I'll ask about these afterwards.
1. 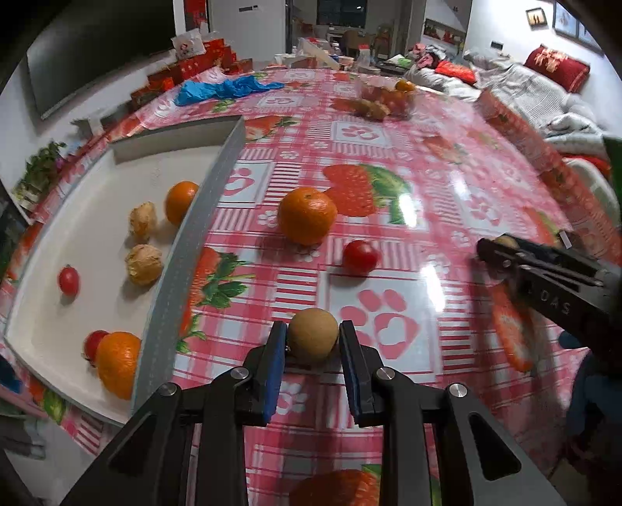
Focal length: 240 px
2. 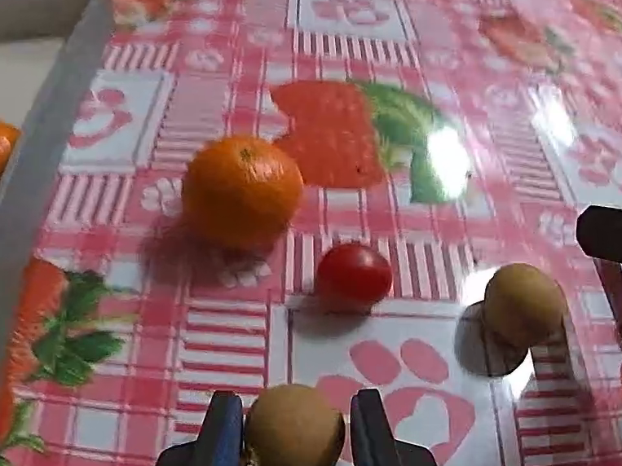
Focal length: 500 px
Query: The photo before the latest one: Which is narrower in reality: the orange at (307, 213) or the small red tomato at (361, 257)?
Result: the small red tomato
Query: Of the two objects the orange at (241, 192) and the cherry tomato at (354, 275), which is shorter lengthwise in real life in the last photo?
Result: the cherry tomato
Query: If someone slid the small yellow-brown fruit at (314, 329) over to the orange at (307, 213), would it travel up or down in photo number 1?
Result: up
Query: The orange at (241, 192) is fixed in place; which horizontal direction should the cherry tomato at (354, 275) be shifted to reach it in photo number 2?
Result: left
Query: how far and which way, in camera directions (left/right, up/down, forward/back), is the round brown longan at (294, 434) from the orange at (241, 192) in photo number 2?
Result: 1.6 cm to the right; 6.1 cm down; 3.6 cm back
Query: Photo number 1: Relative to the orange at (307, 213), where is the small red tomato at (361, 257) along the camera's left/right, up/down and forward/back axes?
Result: 3.2 cm to the right; 2.7 cm down; 0.1 cm back
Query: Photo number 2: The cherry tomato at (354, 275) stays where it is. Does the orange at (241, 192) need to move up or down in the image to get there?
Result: down
